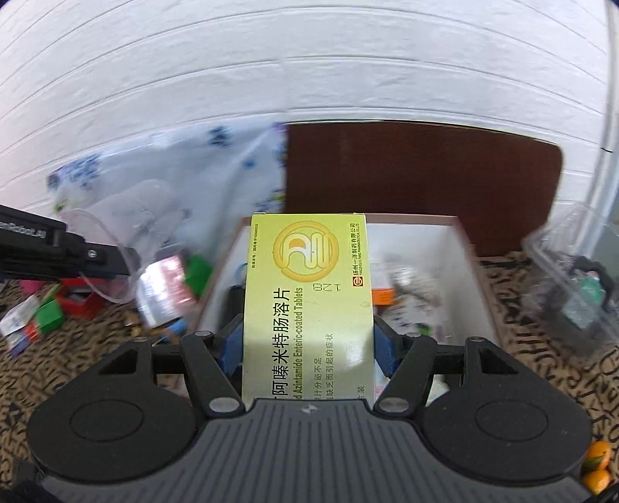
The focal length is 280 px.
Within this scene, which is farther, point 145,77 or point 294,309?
point 145,77

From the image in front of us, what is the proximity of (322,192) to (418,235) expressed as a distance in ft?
0.487

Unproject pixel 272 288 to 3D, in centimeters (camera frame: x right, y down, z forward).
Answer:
(-1.7, 1.6, 13.1)

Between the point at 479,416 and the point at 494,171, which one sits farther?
the point at 494,171

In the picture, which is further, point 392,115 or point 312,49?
point 392,115

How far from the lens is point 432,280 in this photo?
0.339 meters

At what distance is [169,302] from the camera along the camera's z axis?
39.4 centimetres

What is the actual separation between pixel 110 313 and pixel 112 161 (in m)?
0.262

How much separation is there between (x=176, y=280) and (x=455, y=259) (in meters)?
0.400

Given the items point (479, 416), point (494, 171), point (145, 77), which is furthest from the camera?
point (494, 171)

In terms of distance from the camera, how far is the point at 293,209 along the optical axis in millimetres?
417

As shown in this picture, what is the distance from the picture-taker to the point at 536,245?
299 millimetres

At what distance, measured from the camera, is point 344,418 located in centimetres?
5.3

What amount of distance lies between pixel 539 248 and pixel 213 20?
534mm

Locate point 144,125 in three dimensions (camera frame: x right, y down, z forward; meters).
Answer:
(-0.256, -0.197, 0.358)

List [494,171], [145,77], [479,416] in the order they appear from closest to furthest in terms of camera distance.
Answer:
[479,416] → [145,77] → [494,171]

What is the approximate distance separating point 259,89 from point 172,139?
141 millimetres

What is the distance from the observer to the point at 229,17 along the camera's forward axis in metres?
0.277

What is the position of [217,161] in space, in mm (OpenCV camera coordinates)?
(-130, -129, 373)

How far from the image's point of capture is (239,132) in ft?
1.158

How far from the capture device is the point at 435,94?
0.348 meters

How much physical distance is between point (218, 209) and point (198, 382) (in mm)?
385

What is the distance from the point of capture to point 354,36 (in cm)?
30.2
